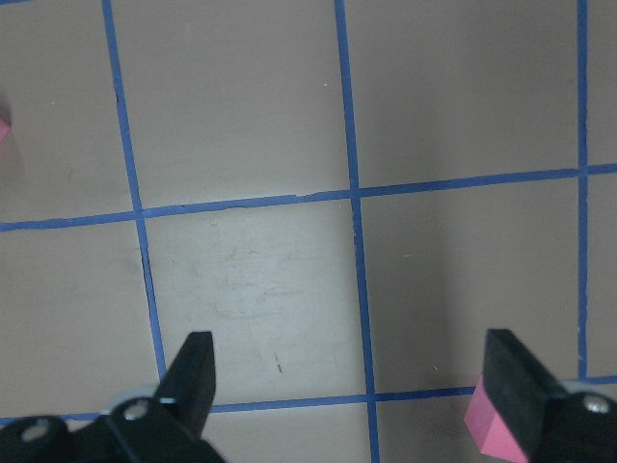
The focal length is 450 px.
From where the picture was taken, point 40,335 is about 0.52 metres away.
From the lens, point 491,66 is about 0.46 metres away.
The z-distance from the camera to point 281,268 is 0.50 metres.
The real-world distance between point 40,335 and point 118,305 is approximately 0.10 metres.
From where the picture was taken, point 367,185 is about 0.48 metres away.
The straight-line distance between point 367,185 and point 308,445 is 0.31 metres.
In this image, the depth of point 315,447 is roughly 0.53 metres.
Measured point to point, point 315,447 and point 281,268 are 0.22 metres apart.
